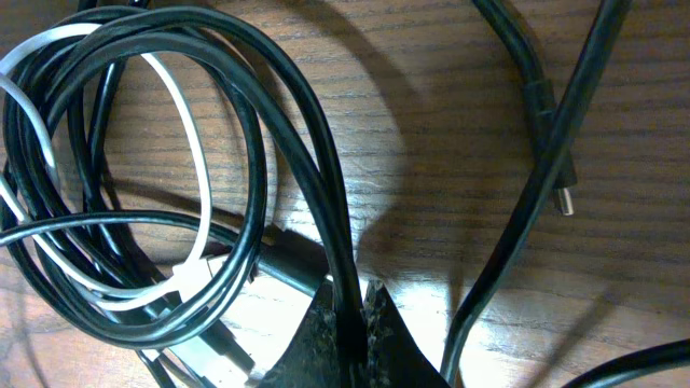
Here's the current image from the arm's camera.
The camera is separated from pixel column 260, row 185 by 0.100 m.
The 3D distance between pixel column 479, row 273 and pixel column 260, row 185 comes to 0.066 m.
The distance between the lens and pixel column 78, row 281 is 0.123 m.
